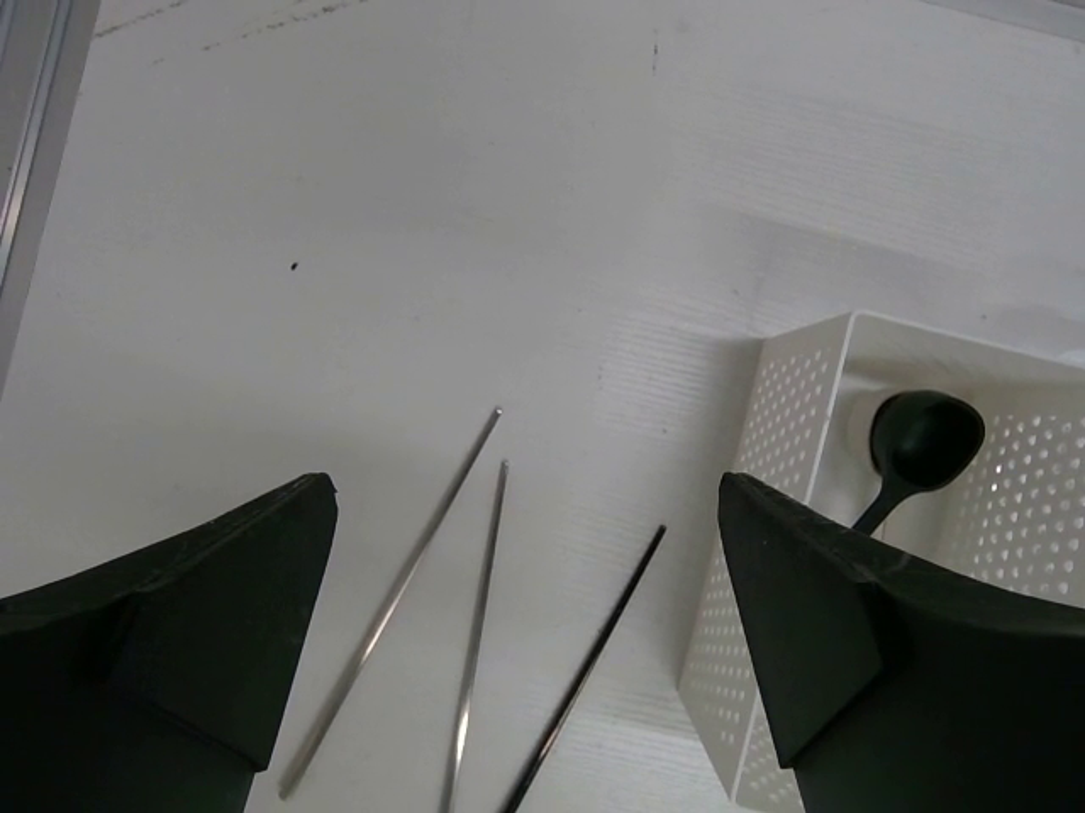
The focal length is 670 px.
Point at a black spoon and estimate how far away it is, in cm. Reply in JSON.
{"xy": [916, 447], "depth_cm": 30.6}
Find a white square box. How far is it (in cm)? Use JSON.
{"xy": [787, 407], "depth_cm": 29.7}
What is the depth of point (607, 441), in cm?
35.3
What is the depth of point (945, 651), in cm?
6.4
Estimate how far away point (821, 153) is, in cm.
35.4
